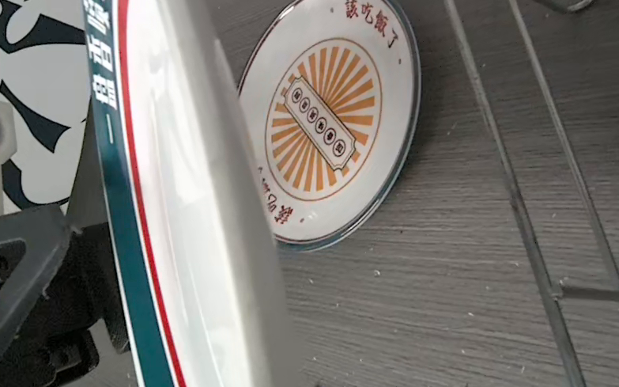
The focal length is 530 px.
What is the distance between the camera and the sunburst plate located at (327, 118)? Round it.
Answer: 42 cm.
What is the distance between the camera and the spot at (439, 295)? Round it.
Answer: 33 cm.
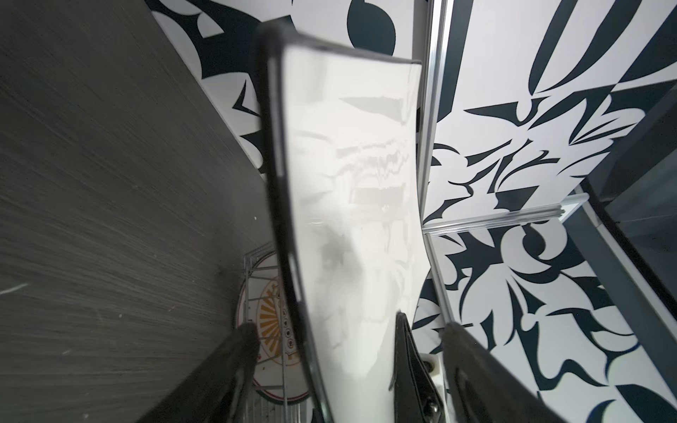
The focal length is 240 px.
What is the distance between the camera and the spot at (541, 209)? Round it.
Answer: 87 cm.
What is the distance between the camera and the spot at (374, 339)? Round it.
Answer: 14 cm.
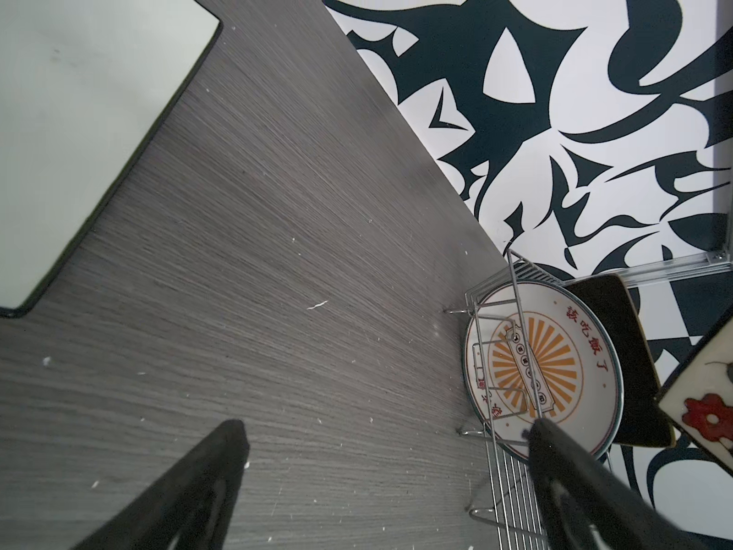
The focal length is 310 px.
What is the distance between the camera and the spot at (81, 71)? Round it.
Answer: 17 cm.
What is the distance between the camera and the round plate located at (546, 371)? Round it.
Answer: 35 cm.
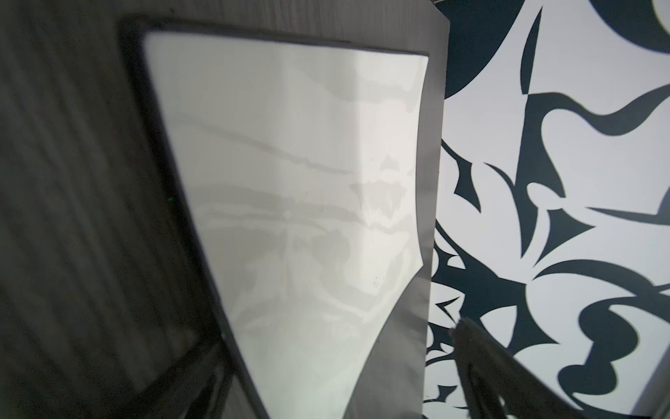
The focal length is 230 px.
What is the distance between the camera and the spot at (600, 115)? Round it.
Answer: 33 cm.
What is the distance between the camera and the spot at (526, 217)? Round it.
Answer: 42 cm.
